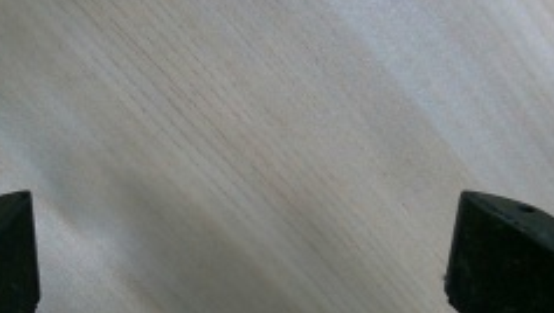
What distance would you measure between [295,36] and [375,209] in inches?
1.87

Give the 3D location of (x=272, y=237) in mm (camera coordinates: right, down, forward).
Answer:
(-2, 21, 130)

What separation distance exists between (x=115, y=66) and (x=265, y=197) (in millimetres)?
48

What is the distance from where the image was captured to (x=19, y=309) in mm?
80

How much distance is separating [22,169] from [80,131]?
0.017 metres

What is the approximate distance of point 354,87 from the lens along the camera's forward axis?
129 millimetres

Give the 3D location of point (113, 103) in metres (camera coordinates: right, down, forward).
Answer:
(-0.039, -0.013, 0.118)

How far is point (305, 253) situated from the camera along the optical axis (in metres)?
0.132

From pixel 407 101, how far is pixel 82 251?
0.291 ft

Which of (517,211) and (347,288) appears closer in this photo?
(517,211)

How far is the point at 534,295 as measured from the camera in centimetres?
8.1

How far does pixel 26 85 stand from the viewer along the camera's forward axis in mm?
114

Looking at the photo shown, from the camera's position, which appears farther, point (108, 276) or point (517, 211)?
point (108, 276)

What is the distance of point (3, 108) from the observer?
0.372ft

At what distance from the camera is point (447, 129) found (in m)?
0.135

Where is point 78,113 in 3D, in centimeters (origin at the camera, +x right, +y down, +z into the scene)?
(-4.8, -1.0, 11.7)

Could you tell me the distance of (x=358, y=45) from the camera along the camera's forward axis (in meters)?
0.128

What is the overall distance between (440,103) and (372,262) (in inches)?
1.70

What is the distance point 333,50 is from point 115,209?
0.065 metres

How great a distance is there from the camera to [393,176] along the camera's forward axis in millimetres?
134

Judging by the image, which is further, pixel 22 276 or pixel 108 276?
pixel 108 276
